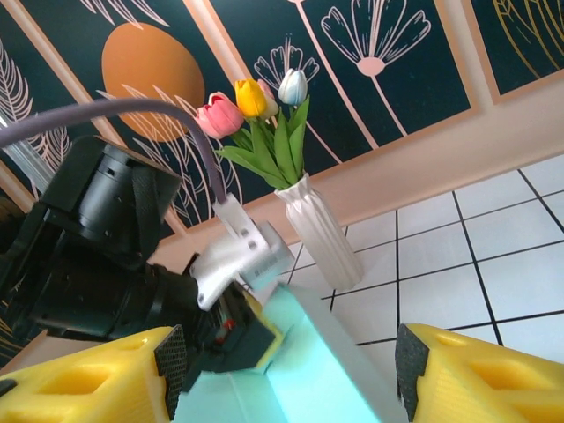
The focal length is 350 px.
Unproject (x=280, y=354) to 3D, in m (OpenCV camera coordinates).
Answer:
(-0.001, 0.123, 0.305)

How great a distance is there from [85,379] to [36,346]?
2.922 feet

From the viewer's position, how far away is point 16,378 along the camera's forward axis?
2.59 inches

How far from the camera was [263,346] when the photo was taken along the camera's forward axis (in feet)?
0.953

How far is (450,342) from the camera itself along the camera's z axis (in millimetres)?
77

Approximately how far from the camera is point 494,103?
549 mm

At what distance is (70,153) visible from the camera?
0.205 meters

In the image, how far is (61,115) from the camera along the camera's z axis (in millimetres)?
155

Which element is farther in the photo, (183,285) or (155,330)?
(183,285)

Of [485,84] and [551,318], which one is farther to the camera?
[485,84]

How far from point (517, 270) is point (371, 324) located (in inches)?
7.01

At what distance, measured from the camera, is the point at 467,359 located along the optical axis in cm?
6.9

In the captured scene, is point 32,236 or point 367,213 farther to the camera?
point 367,213

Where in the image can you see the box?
(330, 352)

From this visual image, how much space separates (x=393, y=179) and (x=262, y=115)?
0.344m

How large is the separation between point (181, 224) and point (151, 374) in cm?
82.1

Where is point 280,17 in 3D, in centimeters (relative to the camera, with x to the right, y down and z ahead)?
(-0.2, -32.8, 57.3)

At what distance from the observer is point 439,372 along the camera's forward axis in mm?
69
